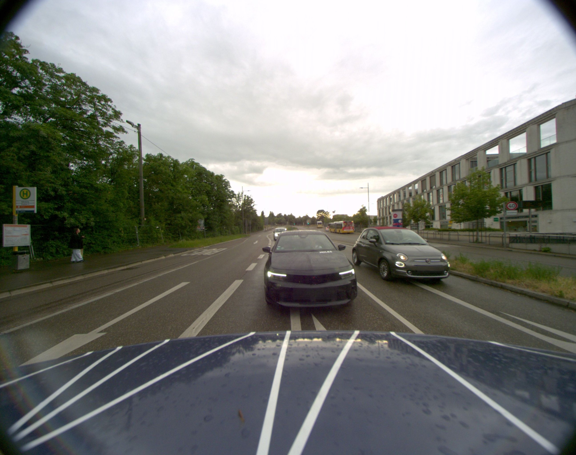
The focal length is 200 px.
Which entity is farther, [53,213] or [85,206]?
[85,206]

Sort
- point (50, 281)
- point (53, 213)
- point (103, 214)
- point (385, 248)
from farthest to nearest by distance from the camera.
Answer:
1. point (103, 214)
2. point (53, 213)
3. point (50, 281)
4. point (385, 248)

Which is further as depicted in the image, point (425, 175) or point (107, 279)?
point (425, 175)

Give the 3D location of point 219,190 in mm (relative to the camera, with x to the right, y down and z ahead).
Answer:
(-12488, -6981, 36336)

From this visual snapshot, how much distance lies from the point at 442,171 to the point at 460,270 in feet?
171

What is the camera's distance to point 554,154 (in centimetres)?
2444

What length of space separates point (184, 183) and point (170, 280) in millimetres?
27109

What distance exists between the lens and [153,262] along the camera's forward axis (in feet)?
37.8

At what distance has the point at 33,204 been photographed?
308 inches

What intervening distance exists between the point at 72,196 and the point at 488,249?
89.6ft

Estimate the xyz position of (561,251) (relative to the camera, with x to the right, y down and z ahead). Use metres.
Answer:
(15.14, 1.22, 11.24)

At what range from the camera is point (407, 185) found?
65.2 m

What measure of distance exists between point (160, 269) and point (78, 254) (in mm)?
4478

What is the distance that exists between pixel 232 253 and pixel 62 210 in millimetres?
9788

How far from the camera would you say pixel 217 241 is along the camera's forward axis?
2311cm

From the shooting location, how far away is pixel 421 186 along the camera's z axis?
183 feet

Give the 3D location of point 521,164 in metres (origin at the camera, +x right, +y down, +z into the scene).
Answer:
(32.57, -9.07, 28.32)

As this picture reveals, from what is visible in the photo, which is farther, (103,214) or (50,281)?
(103,214)

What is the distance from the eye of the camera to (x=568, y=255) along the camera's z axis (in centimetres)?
1093

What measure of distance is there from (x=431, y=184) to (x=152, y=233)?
197 ft

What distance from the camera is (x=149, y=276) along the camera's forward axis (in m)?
8.00

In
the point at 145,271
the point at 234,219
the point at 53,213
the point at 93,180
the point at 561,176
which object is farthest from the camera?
the point at 234,219

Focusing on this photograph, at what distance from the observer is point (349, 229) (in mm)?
46110
